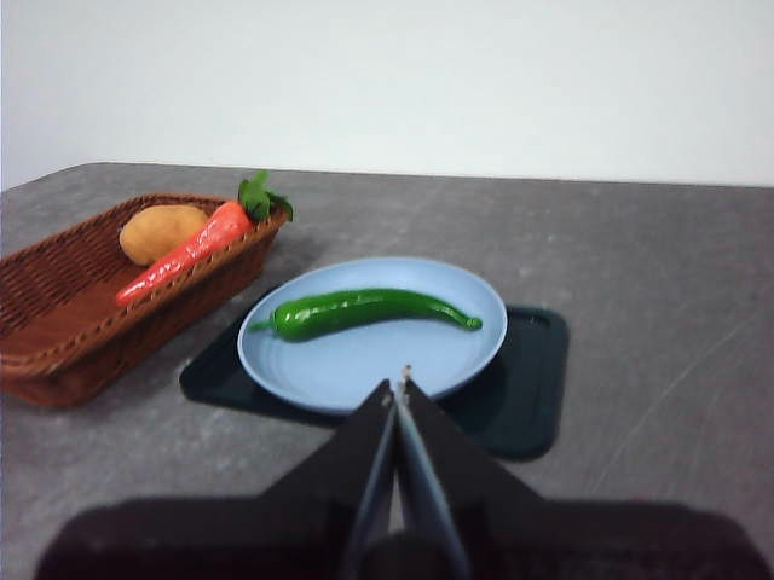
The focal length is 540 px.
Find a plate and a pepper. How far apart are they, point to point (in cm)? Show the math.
Plate: at (327, 373), depth ≈ 39.5 cm
Pepper: at (310, 317), depth ≈ 42.1 cm
Gap across the image ≈ 4.3 cm
Depth gap = 42.1 - 39.5 = 2.6 cm
Distance = √(gap across the image² + depth gap²) = √(4.3² + 2.6²) = 5.0 cm
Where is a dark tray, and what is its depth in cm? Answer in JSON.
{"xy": [506, 410], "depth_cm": 35.4}
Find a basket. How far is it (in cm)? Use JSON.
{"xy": [68, 341], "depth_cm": 34.9}
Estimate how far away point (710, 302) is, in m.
0.45
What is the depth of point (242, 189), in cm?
53.2
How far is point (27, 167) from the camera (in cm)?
105.1
